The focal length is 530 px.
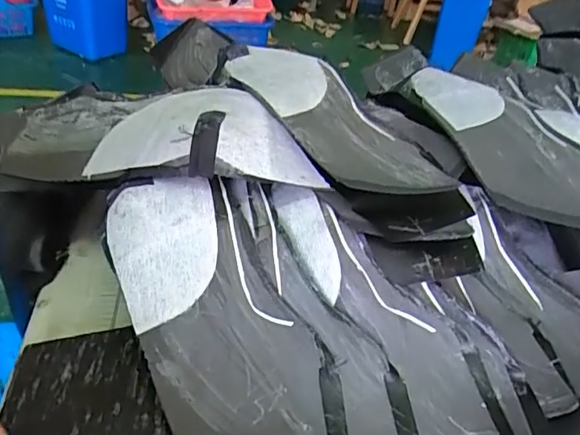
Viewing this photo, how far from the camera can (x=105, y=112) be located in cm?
36.3

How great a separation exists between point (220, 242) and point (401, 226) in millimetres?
100

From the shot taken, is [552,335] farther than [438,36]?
No

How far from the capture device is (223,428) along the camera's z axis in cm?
23.7

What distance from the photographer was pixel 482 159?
1.049 feet

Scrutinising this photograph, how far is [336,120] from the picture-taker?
0.319 meters

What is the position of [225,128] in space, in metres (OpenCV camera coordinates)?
(-0.036, -0.049, 0.292)

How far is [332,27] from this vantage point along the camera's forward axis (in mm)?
2256

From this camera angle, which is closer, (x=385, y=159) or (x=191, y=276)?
(x=191, y=276)

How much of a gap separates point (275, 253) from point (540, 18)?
1.212 feet

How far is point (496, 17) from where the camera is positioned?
2538mm

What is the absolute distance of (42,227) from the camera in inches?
15.96

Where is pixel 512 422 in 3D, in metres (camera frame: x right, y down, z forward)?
(0.104, 0.096, 0.247)

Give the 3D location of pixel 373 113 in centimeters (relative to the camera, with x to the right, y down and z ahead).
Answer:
(5.5, -6.9, 35.0)

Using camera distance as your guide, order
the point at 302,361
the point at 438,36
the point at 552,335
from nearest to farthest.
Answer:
the point at 302,361 → the point at 552,335 → the point at 438,36

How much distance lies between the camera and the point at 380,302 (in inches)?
11.13

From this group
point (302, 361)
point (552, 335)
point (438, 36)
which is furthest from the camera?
point (438, 36)

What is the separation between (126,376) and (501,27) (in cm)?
265.1

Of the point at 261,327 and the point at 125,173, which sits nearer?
the point at 261,327

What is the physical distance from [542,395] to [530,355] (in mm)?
23

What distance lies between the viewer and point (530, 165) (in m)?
0.318

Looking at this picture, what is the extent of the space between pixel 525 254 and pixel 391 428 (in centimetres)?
14.4

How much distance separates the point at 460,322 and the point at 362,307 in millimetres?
52
